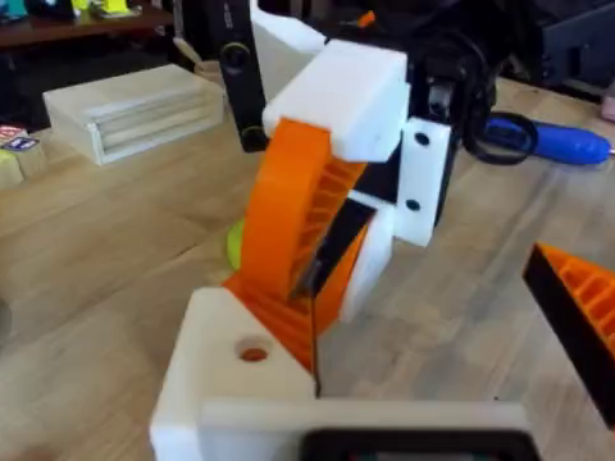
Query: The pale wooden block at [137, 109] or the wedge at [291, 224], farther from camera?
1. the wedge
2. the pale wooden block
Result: 2. the pale wooden block
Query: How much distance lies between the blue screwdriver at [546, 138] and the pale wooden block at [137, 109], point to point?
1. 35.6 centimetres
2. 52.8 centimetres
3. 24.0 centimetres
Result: 2. 52.8 centimetres
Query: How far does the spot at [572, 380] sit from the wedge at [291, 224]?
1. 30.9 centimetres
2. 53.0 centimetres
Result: 1. 30.9 centimetres
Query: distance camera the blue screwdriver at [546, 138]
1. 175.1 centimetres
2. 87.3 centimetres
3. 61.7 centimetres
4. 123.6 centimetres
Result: 3. 61.7 centimetres
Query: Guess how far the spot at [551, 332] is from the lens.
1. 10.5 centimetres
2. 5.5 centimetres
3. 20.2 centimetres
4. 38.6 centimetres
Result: 4. 38.6 centimetres
